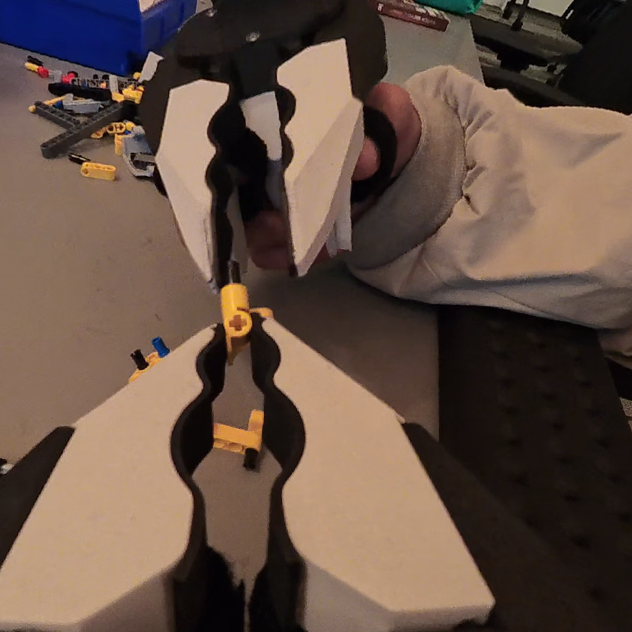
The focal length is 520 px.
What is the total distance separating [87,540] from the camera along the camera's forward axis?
66 millimetres

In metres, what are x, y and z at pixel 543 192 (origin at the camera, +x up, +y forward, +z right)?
(0.067, 0.337, 0.127)

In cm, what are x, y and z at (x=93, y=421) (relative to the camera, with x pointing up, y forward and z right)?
(-2.0, 9.0, -4.1)

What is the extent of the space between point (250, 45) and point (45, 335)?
0.518 ft

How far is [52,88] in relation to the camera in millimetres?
450

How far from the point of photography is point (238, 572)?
183 mm

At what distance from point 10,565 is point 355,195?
0.220 metres

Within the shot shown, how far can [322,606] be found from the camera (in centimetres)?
6.6

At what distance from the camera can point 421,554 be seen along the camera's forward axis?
2.81 inches

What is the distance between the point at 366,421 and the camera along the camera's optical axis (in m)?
0.097

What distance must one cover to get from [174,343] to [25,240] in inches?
4.62

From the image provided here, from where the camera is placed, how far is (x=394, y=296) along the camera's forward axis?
1.154 feet

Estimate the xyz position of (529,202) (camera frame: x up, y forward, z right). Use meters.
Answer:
(0.061, 0.332, 0.118)

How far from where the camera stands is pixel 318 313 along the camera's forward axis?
1.052 ft

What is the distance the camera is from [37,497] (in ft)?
0.237
